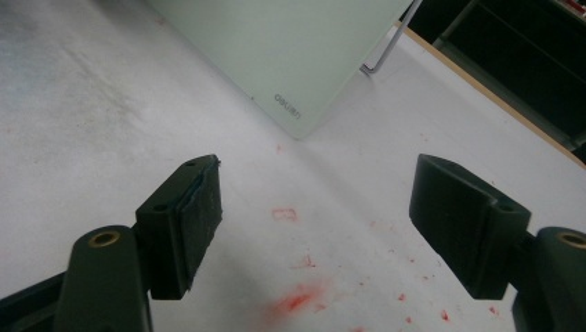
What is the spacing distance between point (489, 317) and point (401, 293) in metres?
0.06

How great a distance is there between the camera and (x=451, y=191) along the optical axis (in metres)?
0.08

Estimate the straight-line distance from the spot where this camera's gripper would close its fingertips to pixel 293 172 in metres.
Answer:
0.07

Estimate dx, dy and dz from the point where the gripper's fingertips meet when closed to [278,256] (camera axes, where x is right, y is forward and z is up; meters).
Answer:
(-0.016, 0.035, -0.038)

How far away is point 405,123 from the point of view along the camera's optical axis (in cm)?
27.1

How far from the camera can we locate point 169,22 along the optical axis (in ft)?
0.73

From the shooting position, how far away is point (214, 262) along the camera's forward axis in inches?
5.30

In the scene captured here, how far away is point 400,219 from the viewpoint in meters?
0.20

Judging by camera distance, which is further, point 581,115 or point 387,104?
point 581,115

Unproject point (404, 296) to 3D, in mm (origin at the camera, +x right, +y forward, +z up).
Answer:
(61, 162, -71)

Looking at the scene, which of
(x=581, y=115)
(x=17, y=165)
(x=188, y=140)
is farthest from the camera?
(x=581, y=115)

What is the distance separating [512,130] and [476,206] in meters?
0.35

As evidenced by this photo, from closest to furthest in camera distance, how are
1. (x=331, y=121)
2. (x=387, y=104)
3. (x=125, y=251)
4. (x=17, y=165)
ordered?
(x=125, y=251)
(x=17, y=165)
(x=331, y=121)
(x=387, y=104)

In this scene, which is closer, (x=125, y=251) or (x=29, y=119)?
(x=125, y=251)

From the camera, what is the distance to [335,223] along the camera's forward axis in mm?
174

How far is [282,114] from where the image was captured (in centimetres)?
20.0

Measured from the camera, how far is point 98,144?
0.15 metres

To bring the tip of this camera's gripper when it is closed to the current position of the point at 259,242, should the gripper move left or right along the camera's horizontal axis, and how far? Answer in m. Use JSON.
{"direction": "left", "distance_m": 0.025}

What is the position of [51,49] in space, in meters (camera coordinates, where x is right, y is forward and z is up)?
(-0.135, 0.168, 0.066)

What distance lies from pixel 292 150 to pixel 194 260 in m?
0.13

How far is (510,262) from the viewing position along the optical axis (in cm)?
7.1

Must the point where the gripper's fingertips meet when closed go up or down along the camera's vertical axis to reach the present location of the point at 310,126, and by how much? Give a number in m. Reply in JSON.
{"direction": "up", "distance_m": 0.032}

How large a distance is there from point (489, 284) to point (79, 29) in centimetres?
24.1

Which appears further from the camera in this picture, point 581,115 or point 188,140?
point 581,115

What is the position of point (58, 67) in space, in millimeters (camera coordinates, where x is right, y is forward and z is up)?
(-128, 163, 54)

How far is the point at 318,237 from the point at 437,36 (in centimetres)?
173.2
